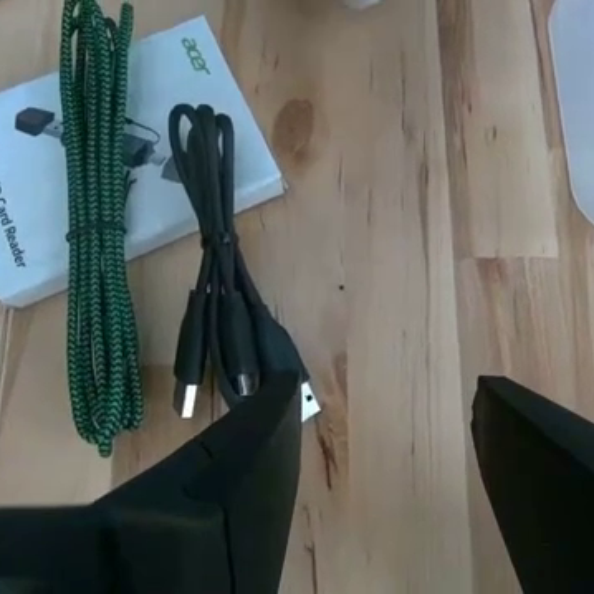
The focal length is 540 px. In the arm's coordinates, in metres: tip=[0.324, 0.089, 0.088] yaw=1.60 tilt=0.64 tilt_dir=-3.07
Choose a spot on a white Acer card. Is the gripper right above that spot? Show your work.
White Acer card: at (0, 181)
Going straight down, the gripper lands at: (380, 419)
Offset right in the image ~ -0.146 m
Offset up in the image ~ 0.087 m
Image right, in the arm's axes = (cos(yaw), sin(yaw)) = (cos(1.60), sin(1.60)) = (-0.029, 1.000)
Image up, in the arm's axes = (-sin(yaw), cos(yaw)) = (-1.000, -0.029)
Move = offset right * image right + offset up * image up = -0.146 * (-0.029, 1.000) + 0.087 * (-1.000, -0.029) = (-0.083, -0.149) m
New position = tip + move = (0.324, 0.089) + (-0.083, -0.149) = (0.241, -0.060) m
Distance to move = sqrt((-0.083)**2 + (-0.149)**2) = 0.171 m
Lined up (within 0.02 m)? 0.171 >= 0.02, so no
